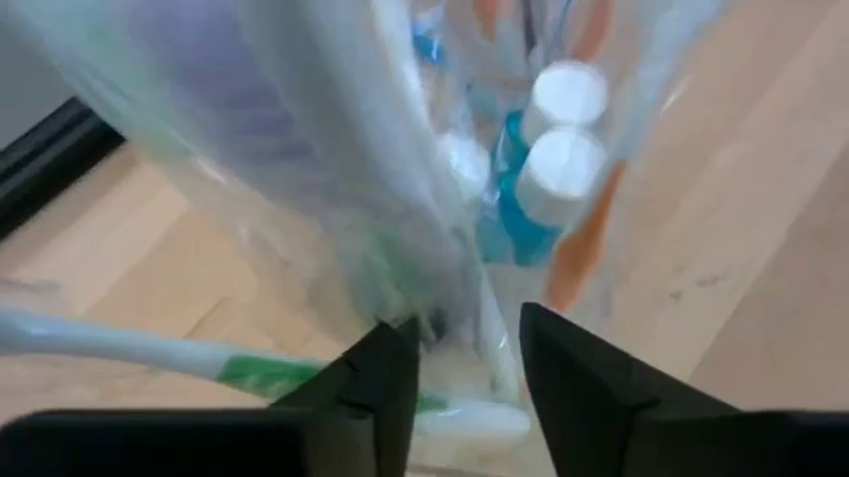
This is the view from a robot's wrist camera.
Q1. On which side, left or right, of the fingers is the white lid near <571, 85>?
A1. Going by the photo, right.

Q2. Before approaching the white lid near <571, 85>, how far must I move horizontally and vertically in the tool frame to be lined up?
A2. Shift 1.2 inches to the right and 2.2 inches up.

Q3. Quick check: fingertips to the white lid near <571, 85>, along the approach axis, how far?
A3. Roughly 1.5 inches ahead of the tips.

